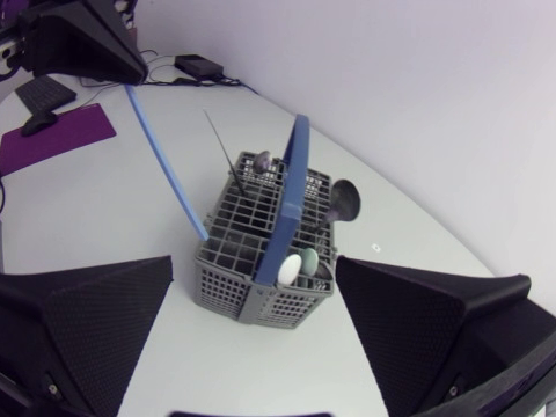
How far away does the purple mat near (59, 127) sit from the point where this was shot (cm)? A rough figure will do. 51 cm
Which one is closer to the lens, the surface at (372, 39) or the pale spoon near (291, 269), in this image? The pale spoon near (291, 269)
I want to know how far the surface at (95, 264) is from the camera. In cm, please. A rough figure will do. 32 cm
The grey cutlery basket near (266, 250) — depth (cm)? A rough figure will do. 22 cm
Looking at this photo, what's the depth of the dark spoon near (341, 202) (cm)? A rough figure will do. 26 cm
